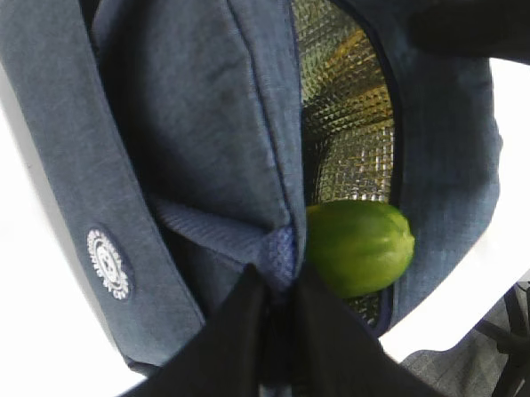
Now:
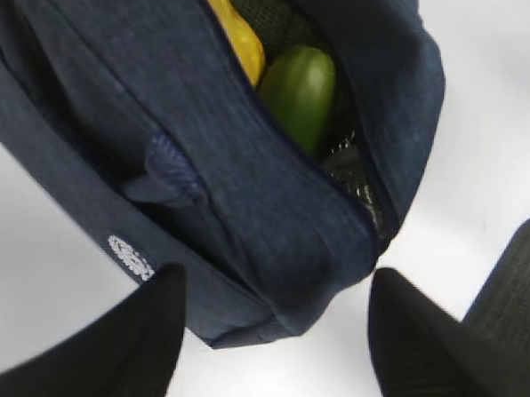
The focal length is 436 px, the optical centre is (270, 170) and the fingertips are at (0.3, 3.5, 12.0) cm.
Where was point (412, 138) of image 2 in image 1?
[439, 253]
